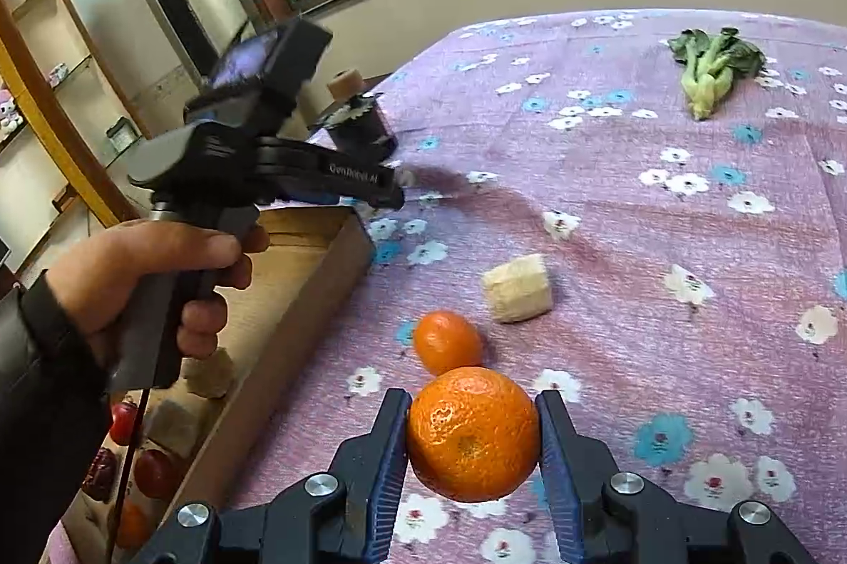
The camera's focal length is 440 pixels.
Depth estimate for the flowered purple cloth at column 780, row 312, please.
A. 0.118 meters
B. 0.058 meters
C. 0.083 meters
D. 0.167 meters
D
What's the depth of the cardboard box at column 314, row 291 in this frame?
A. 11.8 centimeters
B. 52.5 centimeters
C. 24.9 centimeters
C
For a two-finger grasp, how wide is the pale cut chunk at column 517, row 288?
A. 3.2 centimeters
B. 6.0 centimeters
A
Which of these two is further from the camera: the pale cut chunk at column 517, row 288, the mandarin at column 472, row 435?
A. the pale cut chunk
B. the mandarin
A
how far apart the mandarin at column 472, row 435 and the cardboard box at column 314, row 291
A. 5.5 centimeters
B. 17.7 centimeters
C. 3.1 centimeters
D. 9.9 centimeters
B
